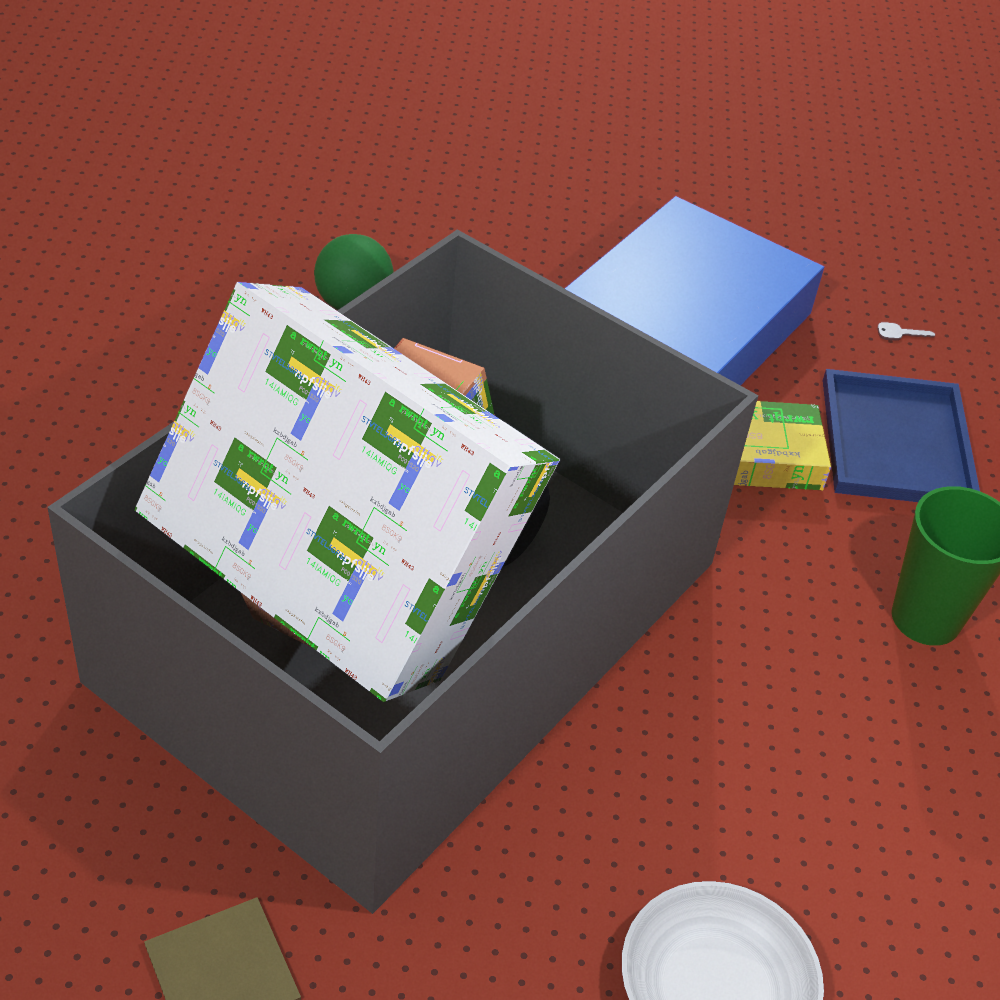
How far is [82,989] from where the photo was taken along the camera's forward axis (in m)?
0.881

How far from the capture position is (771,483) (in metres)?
1.207

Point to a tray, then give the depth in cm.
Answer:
(896, 435), 126.0 cm

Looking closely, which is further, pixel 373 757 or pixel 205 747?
pixel 205 747

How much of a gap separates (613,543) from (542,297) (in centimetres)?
23.8

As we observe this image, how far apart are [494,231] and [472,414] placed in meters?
0.585

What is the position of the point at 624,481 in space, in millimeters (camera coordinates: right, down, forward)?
(93, -14, 1153)

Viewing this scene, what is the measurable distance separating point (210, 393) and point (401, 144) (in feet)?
2.210

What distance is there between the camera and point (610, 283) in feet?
4.219

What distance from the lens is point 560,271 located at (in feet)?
4.523

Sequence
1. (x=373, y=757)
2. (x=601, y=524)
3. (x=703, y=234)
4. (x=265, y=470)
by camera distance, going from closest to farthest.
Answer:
(x=373, y=757), (x=265, y=470), (x=601, y=524), (x=703, y=234)

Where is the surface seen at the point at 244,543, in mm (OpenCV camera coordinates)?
(-147, 25, 886)

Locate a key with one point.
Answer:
(897, 332)

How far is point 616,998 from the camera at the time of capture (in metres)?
0.905

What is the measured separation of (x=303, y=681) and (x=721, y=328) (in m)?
0.462

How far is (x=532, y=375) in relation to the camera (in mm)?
1154

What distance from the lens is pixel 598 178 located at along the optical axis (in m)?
1.484

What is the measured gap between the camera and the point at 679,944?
36.50 inches

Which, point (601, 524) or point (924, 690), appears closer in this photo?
point (924, 690)
